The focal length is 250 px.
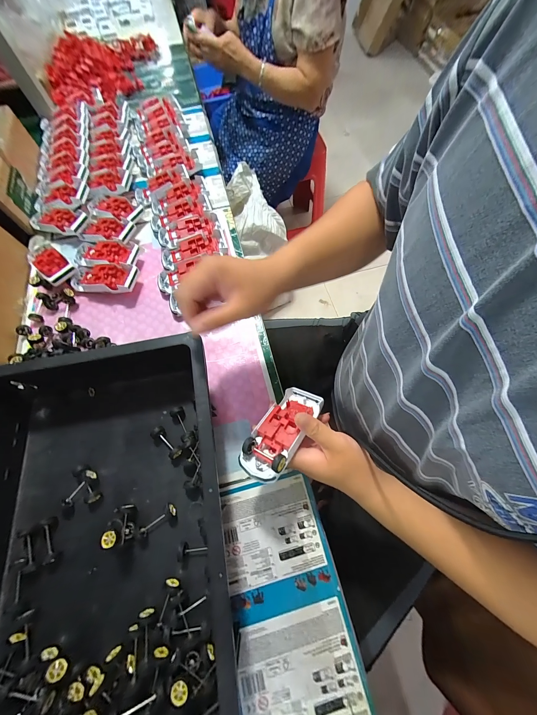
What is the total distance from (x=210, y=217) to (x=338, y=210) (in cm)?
28.3

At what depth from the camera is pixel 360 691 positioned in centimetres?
27.2

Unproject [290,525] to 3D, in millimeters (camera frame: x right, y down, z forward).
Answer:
(30, 226, 334)

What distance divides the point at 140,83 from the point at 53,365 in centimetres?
87.7

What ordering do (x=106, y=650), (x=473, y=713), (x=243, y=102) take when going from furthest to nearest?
(x=243, y=102) > (x=473, y=713) > (x=106, y=650)

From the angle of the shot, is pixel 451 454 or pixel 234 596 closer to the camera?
pixel 451 454

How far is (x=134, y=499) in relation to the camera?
342 millimetres

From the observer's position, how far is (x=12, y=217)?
488 mm

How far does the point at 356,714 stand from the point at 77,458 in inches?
17.86

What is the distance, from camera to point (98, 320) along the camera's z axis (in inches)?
17.89

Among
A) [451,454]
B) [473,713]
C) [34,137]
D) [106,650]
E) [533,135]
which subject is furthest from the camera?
[34,137]

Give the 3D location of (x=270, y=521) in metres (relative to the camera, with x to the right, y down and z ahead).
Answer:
(0.003, 0.222, 0.335)

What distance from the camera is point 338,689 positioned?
27.3cm

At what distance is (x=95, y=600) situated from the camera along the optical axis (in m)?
0.30

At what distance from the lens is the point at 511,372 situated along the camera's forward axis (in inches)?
6.74

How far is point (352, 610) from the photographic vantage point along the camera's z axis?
15.22 inches

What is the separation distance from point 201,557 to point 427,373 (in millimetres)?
349

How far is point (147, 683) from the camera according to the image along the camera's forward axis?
10.45 inches

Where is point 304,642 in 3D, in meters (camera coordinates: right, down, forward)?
(0.042, 0.333, 0.289)

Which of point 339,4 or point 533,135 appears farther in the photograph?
point 339,4

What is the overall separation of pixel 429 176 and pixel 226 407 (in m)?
0.36

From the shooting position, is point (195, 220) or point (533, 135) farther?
point (195, 220)

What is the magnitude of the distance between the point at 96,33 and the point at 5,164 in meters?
0.78
